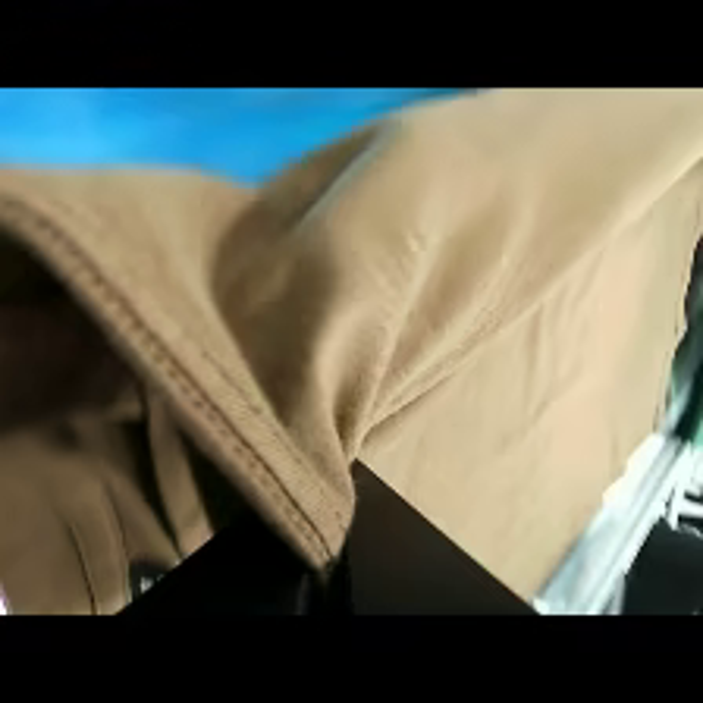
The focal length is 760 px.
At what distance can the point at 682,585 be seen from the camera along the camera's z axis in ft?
2.436

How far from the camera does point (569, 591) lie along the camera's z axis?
67.6 centimetres

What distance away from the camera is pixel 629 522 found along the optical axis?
78.1 centimetres

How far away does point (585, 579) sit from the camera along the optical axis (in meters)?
0.705

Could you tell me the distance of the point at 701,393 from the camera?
880 mm

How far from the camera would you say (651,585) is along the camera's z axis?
0.763 meters

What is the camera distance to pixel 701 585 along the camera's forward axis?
28.81 inches

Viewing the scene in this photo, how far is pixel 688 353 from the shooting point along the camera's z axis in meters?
0.794
